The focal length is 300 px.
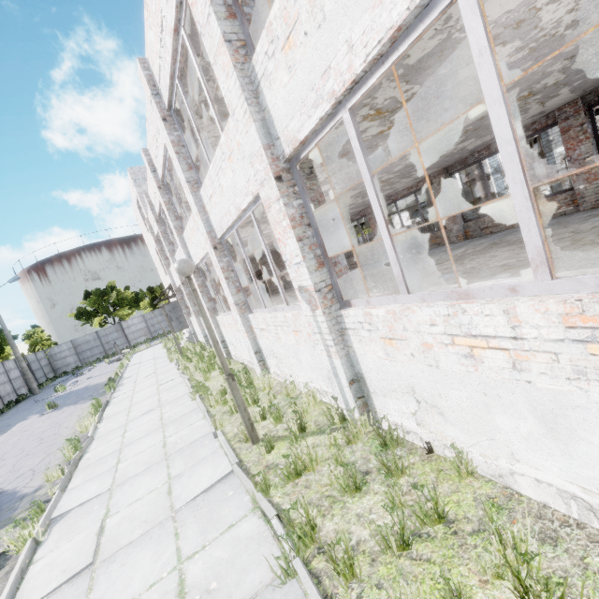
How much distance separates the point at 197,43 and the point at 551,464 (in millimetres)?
9025

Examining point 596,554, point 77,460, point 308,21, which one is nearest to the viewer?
point 596,554

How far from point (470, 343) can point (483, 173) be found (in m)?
11.8

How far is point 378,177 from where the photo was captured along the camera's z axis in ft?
30.9

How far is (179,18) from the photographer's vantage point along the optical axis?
5.41 meters

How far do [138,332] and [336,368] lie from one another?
43854mm

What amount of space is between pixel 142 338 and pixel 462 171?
4535 cm

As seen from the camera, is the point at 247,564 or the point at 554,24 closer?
the point at 247,564

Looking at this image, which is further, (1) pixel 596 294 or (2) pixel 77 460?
(2) pixel 77 460

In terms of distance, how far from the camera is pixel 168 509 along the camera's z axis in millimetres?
4426

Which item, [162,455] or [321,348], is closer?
[321,348]

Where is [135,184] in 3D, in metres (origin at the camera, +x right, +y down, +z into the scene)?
(-10.84, -7.57, 19.77)

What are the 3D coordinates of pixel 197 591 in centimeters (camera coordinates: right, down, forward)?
(-103, 294, 302)

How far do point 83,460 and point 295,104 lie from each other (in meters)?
9.16

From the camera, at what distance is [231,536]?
3.53 m

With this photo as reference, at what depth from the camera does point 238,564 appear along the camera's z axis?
314 centimetres

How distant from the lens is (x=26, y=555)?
4.41 meters

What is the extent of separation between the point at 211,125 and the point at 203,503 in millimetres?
10271

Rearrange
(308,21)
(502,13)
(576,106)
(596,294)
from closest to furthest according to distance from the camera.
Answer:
1. (596,294)
2. (308,21)
3. (502,13)
4. (576,106)

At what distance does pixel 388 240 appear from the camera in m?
3.20

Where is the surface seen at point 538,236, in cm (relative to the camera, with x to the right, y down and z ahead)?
(164, -43, 206)

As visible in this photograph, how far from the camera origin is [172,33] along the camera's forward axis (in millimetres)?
5680

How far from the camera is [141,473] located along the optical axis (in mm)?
5797
